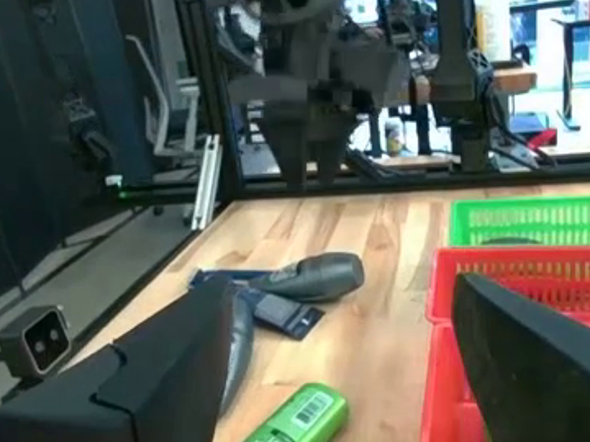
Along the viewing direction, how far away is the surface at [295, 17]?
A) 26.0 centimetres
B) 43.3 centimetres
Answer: B)
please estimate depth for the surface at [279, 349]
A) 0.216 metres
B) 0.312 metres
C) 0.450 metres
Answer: C)
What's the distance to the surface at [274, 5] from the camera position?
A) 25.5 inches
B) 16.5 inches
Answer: B)
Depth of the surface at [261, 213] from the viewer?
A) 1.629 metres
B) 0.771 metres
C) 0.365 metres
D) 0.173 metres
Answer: B)
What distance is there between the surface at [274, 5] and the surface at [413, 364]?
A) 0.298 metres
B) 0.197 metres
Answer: A)
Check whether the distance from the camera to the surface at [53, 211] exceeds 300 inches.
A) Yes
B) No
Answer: B)
